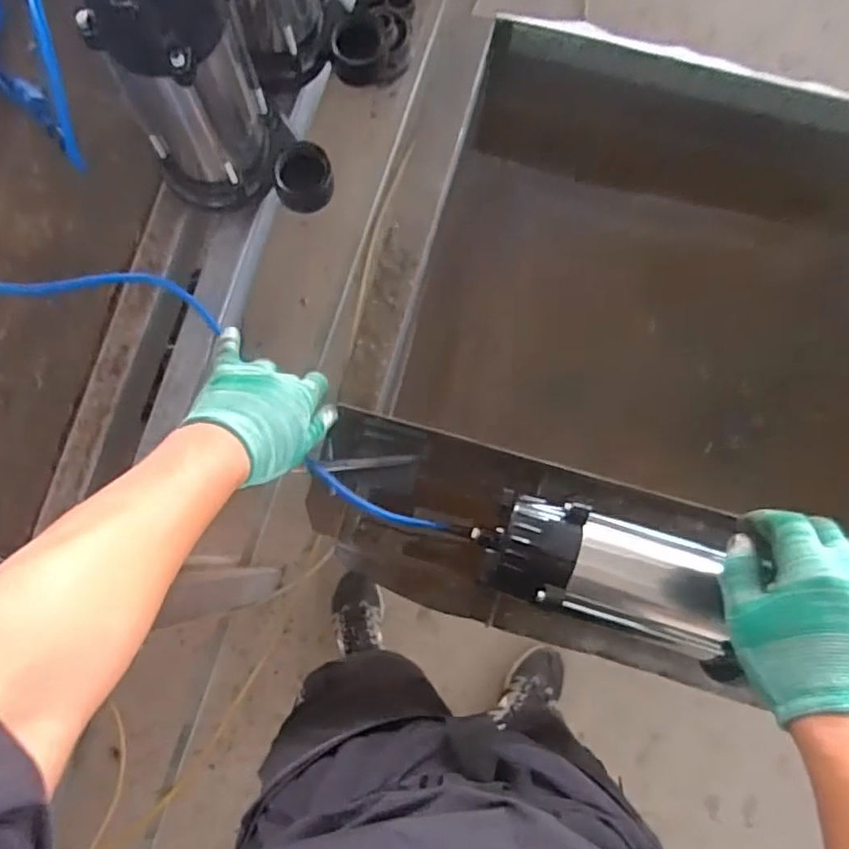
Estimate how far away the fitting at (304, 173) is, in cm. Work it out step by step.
Endpoints: (304, 140), (304, 215)
Physical size: about 7.1 cm
Apparent size = 215 - 140 = 75 px
Focal length: about 640 px
Depth = focal length * physical size / apparent size = 640 * 7.1 / 75 = 60.6 cm
